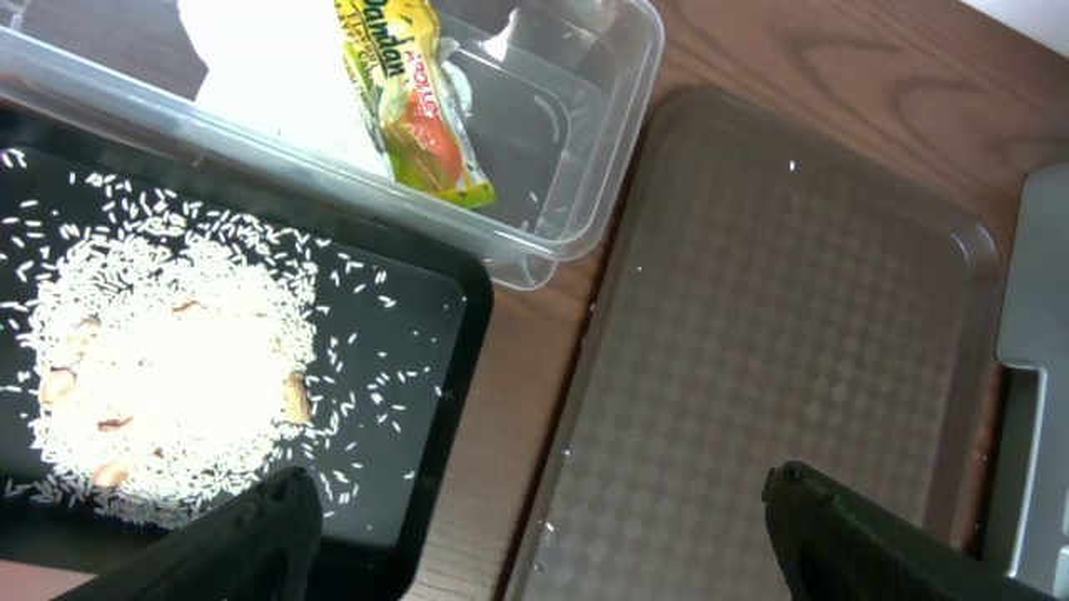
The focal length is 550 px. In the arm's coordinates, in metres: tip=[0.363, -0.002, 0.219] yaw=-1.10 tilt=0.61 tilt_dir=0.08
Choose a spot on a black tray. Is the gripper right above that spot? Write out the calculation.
Black tray: pixel (57, 536)
Where the gripper would land: (435, 396)
Gap right in the image ≈ -0.178 m
Gap up in the image ≈ -0.066 m
Image right, in the arm's axes = (cos(yaw), sin(yaw)) = (cos(-1.10), sin(-1.10)) = (0.454, -0.891)
Image up, in the arm's axes = (-sin(yaw), cos(yaw)) = (0.891, 0.454)
Move = gap right × image right + gap up × image up = -0.178 × (0.454, -0.891) + (-0.066) × (0.891, 0.454) = (-0.140, 0.129) m
Target = tip + move = (0.363, -0.002) + (-0.140, 0.129) = (0.223, 0.127) m
Length of the move = √((-0.140)² + 0.129²) = 0.190 m
Lined up (within 0.02 m)? 0.190 ≥ 0.02, so no
